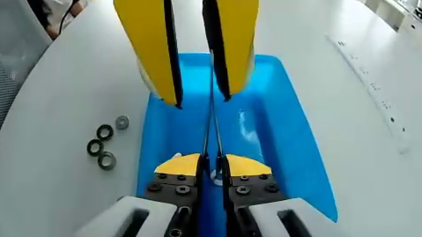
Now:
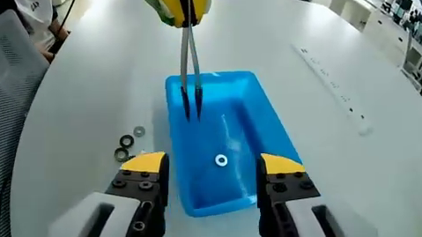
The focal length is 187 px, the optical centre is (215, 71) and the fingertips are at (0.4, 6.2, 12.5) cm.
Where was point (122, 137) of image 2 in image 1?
[100, 127]
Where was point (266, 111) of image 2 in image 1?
[293, 112]
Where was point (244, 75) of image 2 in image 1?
[268, 62]
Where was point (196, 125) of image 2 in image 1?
[201, 119]
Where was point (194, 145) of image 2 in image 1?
[193, 143]
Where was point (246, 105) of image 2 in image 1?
[266, 102]
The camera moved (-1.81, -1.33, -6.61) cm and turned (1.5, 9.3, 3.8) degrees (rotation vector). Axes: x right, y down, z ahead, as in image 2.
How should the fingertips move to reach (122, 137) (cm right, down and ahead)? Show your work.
Match in image 1: (100, 127)
Lens distortion: noticeable, but triangulation still works here
With the camera's turn undone = (100, 127) rotated by (-1.5, -9.3, -3.8) degrees = (57, 149)
Parallax in x = 57 - 122 = -65 px
Pixels from centre = 57 - 215 = -158 px
Depth = (focal length * move right - pixels from centre * move ahead) / parallax = (187 * (-1.81) - (-158) * (-6.61)) / (-65) = (-338.47 - 1044.38) / (-65) = -1382.85 / (-65) = 21.3 cm
Right of the camera ~ -12.3 cm
Down from the camera ~ 8.7 cm
From the fingertips = (right, down, depth) - fingertips = (-12.3, 8.7, 21.3) - (0.4, 6.2, 12.5) = (-12.7, 2.5, 8.8) cm
Between the fingers? no
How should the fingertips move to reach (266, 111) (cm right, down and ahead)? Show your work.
Match in image 1: (293, 112)
Lens distortion: small
With the camera's turn undone = (293, 112) rotated by (-1.5, -9.3, -3.8) degrees = (262, 111)
Parallax in x = 262 - 266 = -4 px, too small to triangulate
Depth ~ 21.9 cm
Right of the camera ~ 6.3 cm
Down from the camera ~ 4.9 cm
From the fingertips = (right, down, depth) - fingertips = (6.3, 4.9, 21.9) - (0.4, 6.2, 12.5) = (5.9, -1.3, 9.4) cm
Between the fingers? no
